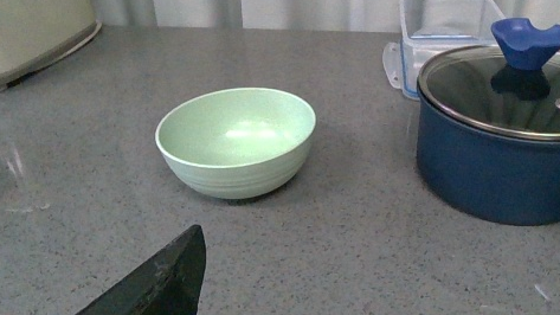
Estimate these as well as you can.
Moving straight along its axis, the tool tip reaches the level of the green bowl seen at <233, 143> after 316 mm.
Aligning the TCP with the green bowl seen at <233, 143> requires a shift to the left.
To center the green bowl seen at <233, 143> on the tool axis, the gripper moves 123 mm left and 170 mm down.
